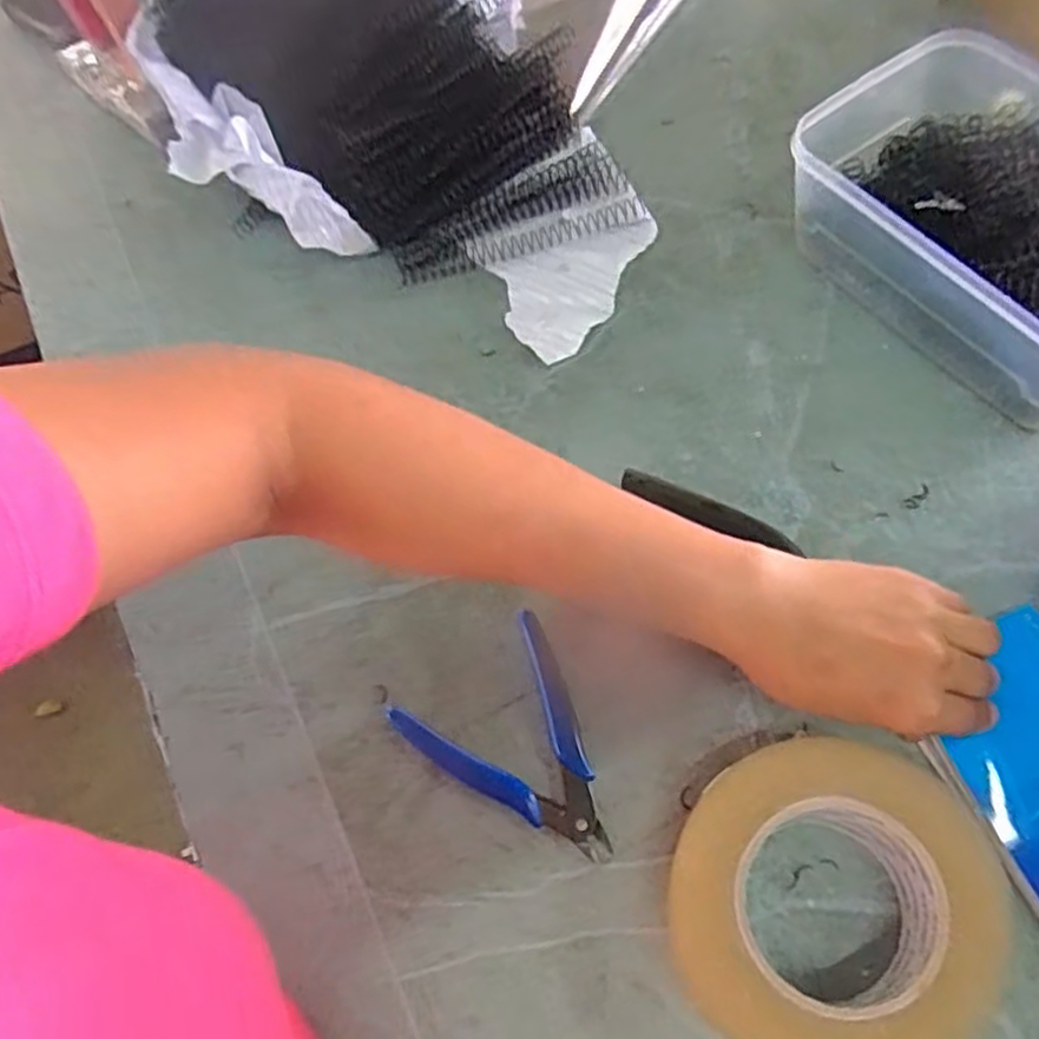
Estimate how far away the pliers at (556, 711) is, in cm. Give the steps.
Edge pixels: (386, 701), (607, 853)
True size across the line of sight ≈ 12.8 cm
Size in the image = √((607 − 386)² + (853 − 701)²) = 268 px
Focal length ≈ 800 px
Distance from the camera = focal length × true size ÷ size in the image = 800 × 12.8 ÷ 268 = 38.2 cm
